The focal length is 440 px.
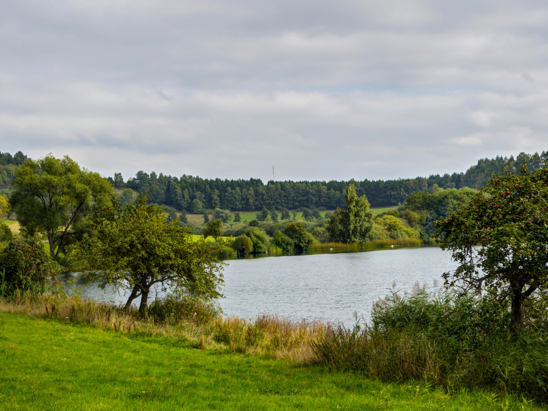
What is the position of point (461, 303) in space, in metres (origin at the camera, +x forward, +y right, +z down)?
(12.82, 5.48, 2.87)

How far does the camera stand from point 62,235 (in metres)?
50.5

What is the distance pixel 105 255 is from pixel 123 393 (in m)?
13.0

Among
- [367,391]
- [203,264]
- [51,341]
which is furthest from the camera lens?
[203,264]

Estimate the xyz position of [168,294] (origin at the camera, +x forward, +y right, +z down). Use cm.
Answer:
(2266, -539, 459)

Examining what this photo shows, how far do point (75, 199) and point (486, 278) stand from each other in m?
47.3

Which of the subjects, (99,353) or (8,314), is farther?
(8,314)

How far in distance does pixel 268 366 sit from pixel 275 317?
309 inches

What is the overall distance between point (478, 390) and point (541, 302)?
15.5ft

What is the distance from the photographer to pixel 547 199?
11.3 meters

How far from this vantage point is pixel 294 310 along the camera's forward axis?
90.1ft

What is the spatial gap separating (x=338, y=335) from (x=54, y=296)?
1643 centimetres

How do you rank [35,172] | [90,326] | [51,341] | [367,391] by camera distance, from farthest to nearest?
[35,172] > [90,326] > [51,341] > [367,391]

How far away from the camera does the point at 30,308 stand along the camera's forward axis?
21.5 meters

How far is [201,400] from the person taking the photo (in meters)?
8.91

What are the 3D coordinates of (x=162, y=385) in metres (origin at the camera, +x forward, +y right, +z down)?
(9.83, -2.47, 4.00)

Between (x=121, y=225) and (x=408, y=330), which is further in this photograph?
(x=121, y=225)

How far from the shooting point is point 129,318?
1938 cm

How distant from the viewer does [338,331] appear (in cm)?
1276

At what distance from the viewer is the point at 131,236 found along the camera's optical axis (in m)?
20.4

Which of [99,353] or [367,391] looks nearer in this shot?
[367,391]

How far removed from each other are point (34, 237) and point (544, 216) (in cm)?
2617

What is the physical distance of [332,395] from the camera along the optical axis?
9479 mm
